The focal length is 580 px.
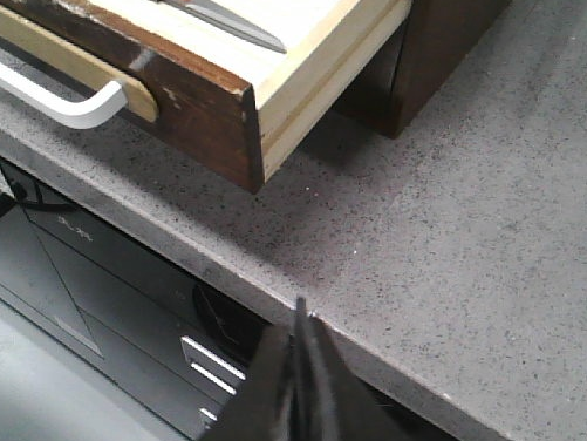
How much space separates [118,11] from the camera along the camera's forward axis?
0.374m

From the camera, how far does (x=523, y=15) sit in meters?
0.577

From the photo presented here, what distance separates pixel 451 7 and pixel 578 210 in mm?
177

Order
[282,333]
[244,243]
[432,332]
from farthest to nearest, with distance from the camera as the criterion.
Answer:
[244,243], [432,332], [282,333]

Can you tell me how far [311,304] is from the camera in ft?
1.249

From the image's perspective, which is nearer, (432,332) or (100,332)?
(432,332)

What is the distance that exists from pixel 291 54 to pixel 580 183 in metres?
0.287

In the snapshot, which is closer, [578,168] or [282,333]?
[282,333]

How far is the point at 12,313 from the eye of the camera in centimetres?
121.1

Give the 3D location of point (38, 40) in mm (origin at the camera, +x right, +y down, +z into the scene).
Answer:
(-139, -98, 312)

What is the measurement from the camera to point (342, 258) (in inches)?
15.83

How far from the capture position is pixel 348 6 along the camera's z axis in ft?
0.971

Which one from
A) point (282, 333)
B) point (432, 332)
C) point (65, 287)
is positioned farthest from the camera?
point (65, 287)

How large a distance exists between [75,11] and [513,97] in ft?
1.234

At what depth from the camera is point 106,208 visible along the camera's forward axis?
1.477 ft

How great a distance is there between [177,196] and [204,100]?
0.172 meters

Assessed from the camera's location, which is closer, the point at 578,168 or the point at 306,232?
the point at 306,232

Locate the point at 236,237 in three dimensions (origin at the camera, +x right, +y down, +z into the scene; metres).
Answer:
(-0.041, 0.012, 0.407)

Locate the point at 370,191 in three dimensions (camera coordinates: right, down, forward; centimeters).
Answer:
(5.9, -2.2, 43.7)

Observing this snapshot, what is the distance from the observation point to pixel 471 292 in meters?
0.392

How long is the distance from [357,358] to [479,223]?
0.137 metres

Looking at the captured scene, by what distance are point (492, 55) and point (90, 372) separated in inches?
37.69

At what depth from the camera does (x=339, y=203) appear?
42.9cm
